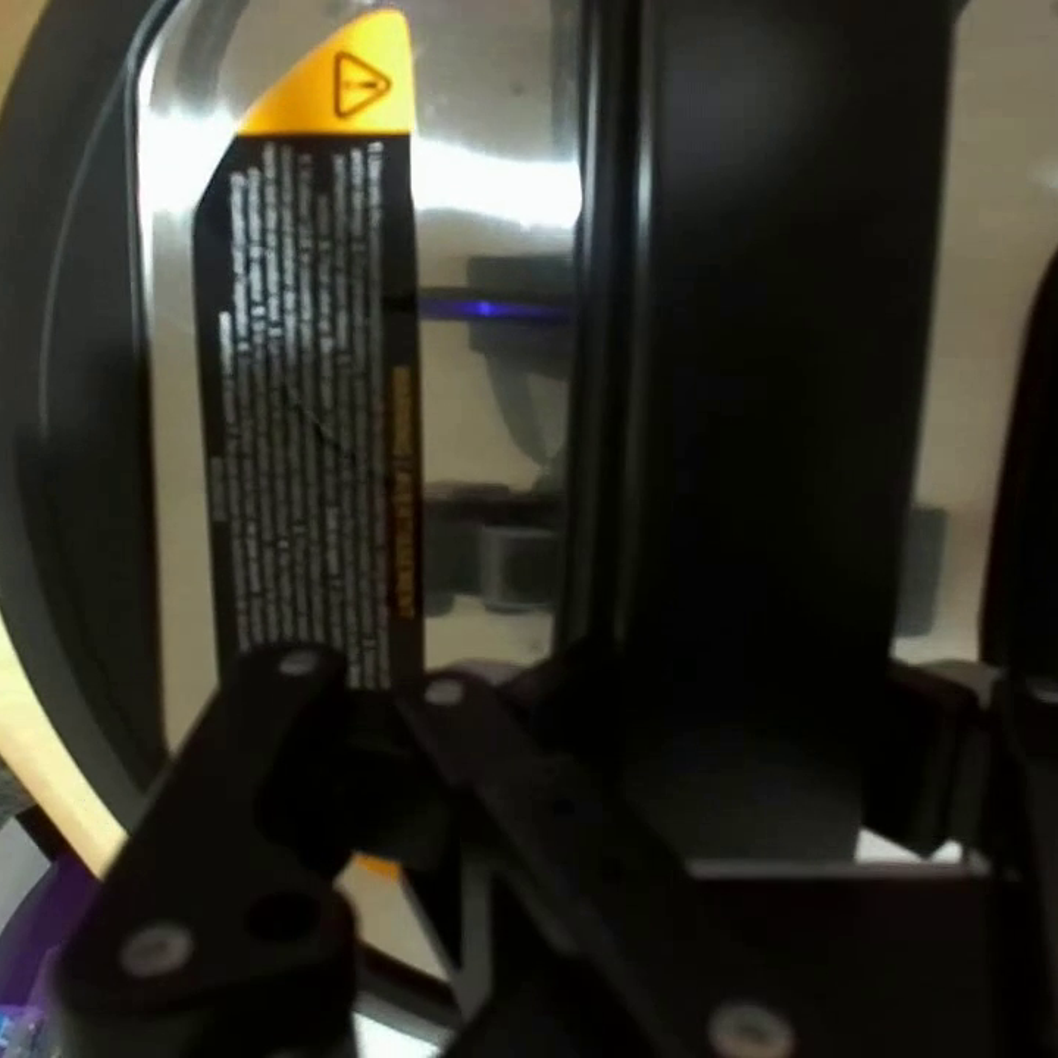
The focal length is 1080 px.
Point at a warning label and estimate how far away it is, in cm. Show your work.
Location: (304, 210)
Edge pixels: (200, 353), (416, 349)
Size in pixels = sqrt((416 - 200)^2 + (353 - 349)^2) = 216 px
Real size ≈ 3.7 cm
Depth = focal length * real size / size in pixels = 1080 * 3.7 / 216 = 18.5 cm
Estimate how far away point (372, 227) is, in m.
0.17
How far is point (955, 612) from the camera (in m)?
0.18
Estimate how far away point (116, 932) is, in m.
0.09
